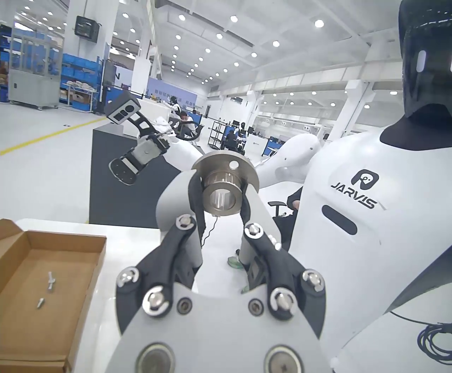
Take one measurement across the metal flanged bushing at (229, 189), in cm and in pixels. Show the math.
Physical size ≈ 5.1 cm
Opposite edges: (219, 150), (236, 212)
Apparent size = sqrt((236 - 219)^2 + (212 - 150)^2) = 64 px
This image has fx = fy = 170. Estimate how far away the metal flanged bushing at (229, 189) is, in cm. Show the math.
Distance from the camera = focal length * physical size / apparent size = 170 * 5.1 / 64 = 13.5 cm
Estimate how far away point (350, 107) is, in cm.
524.3
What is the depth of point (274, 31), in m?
5.099
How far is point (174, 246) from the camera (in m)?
0.080
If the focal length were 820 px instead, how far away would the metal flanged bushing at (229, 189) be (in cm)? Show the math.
Distance from the camera = focal length * physical size / apparent size = 820 * 5.1 / 64 = 65.3 cm
